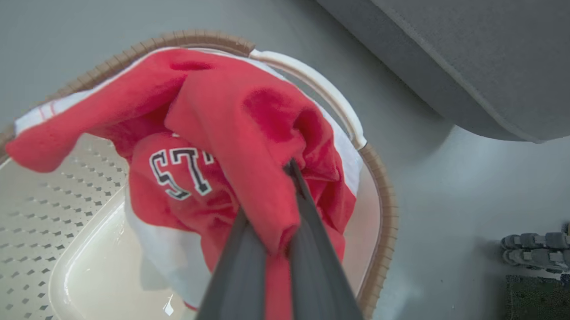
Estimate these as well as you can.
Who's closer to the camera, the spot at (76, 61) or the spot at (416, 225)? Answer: The spot at (76, 61) is the nearer one.
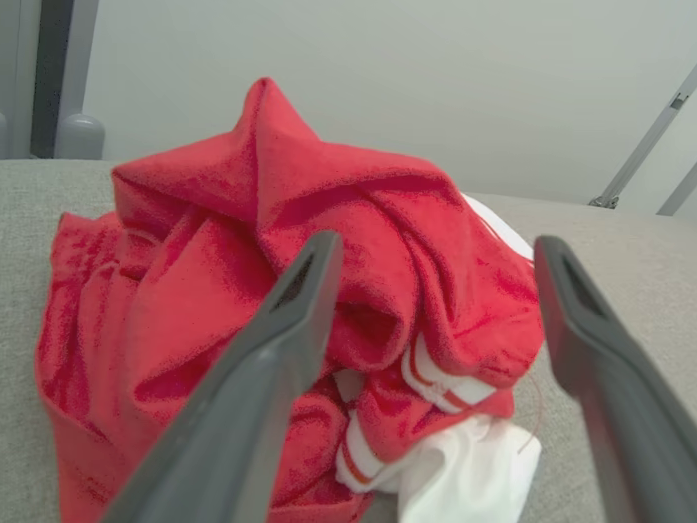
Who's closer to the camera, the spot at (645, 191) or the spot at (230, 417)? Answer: The spot at (230, 417) is the nearer one.
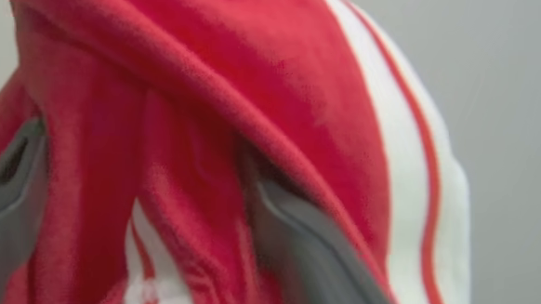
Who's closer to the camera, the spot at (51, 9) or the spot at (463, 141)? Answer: The spot at (51, 9) is the nearer one.
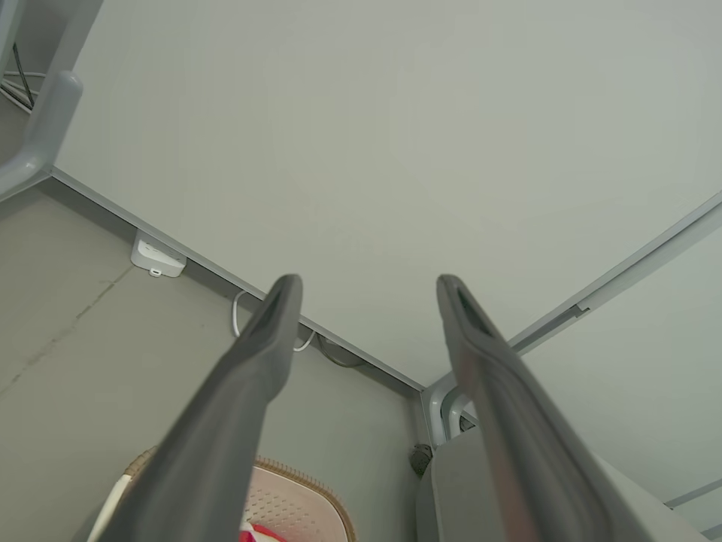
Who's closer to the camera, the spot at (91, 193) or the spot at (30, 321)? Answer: The spot at (30, 321) is the nearer one.
